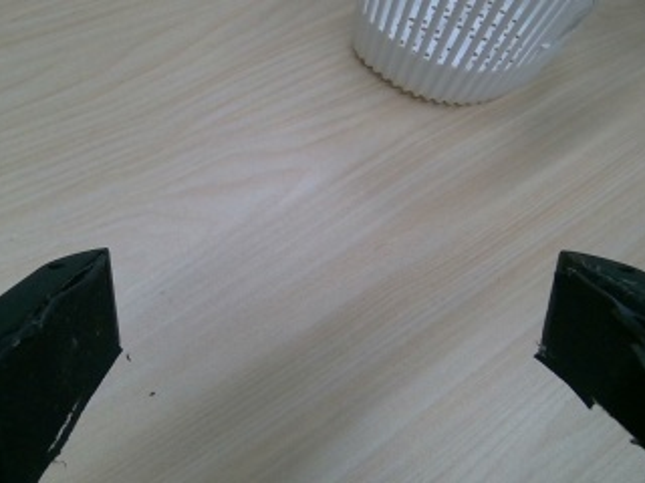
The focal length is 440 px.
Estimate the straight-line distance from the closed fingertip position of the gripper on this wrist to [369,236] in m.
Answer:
0.12

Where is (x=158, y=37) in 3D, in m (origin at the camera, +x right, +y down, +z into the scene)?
(-0.104, -0.129, 0.269)

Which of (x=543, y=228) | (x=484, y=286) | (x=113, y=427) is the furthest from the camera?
(x=543, y=228)

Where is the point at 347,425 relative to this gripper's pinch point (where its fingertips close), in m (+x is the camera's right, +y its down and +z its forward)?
(0.009, 0.070, 0.070)

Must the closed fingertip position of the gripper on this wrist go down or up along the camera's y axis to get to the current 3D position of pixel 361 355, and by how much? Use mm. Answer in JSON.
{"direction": "down", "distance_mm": 44}

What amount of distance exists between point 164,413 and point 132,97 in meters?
0.17

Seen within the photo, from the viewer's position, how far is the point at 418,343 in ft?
0.67

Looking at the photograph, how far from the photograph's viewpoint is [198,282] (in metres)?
0.20

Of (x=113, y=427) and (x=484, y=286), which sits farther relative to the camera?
(x=484, y=286)

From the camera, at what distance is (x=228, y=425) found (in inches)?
6.93

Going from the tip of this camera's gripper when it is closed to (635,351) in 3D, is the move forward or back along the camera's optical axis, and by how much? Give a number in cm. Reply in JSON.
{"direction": "back", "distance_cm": 4.5}

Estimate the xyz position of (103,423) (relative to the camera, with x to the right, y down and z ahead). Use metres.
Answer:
(-0.088, 0.073, 0.168)

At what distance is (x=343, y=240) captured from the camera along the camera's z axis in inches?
8.79

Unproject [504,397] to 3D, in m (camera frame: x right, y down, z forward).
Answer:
(0.081, 0.070, 0.201)

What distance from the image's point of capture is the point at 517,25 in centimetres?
23.3

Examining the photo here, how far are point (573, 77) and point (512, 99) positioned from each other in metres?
0.06

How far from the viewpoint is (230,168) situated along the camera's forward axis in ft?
0.76

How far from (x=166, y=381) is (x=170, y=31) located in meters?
0.22

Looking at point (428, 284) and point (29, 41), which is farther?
point (29, 41)

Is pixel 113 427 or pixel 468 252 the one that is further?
pixel 468 252

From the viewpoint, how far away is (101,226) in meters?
0.21

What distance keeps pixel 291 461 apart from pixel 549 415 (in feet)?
0.38

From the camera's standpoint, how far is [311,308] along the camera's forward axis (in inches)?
8.05

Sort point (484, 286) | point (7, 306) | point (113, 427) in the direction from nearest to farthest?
point (7, 306), point (113, 427), point (484, 286)

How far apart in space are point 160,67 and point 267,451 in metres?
0.22

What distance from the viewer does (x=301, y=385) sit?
0.19 m

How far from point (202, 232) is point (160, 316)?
0.151 ft
